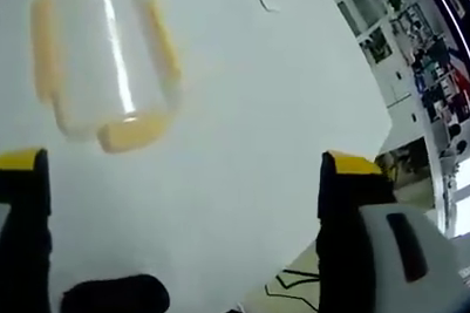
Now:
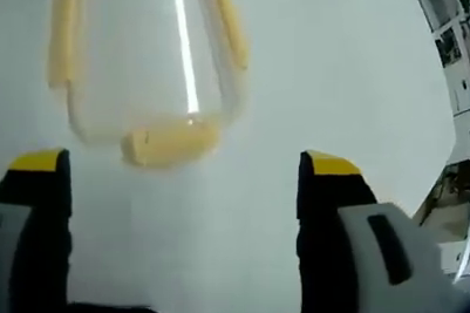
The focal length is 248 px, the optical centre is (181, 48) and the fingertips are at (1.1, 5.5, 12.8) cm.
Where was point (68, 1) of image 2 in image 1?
[47, 31]
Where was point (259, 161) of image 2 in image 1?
[203, 142]
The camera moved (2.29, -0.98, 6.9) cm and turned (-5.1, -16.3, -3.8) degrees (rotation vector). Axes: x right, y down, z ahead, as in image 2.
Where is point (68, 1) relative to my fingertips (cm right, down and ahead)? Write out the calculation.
Match in image 1: (47, 31)
Lens distortion: too large to triangulate
Depth ≈ 18.6 cm
Right of the camera ≈ -9.3 cm
Down from the camera ≈ -3.8 cm
Offset = (right, down, depth) - fingertips = (-9.3, -3.8, 18.6) - (1.1, 5.5, 12.8) = (-10.4, -9.3, 5.8) cm
Between the fingers? no
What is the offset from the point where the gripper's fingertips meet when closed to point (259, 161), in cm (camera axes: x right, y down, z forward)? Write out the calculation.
Match in image 1: (203, 142)
Lens distortion: too large to triangulate
Depth ≈ 19.2 cm
Right of the camera ≈ 6.8 cm
Down from the camera ≈ 9.9 cm
Offset = (right, down, depth) - fingertips = (6.8, 9.9, 19.2) - (1.1, 5.5, 12.8) = (5.7, 4.4, 6.4) cm
Between the fingers? no
